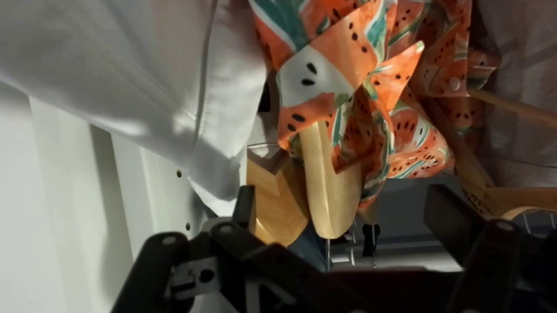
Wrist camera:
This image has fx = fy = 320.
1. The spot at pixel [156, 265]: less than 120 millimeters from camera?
Yes
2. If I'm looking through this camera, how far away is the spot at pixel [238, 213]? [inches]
Roughly 5.0 inches
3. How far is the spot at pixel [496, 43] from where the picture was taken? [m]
Roughly 0.369 meters
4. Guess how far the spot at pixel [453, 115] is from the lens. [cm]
Roughly 44.0 centimeters
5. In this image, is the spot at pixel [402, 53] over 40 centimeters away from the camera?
No
